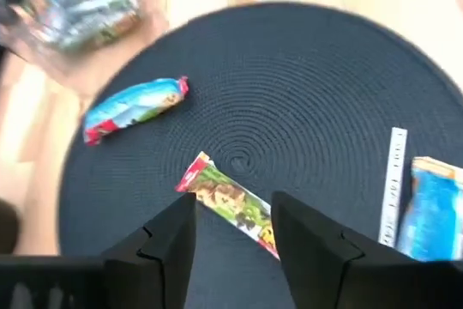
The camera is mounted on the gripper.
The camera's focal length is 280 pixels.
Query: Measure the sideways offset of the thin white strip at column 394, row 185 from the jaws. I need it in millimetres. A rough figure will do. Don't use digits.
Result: one hundred thirty-four millimetres right
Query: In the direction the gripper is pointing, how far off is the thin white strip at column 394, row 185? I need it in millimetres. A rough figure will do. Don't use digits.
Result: one hundred millimetres
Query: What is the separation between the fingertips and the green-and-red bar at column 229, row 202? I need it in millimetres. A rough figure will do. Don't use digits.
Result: one hundred sixteen millimetres
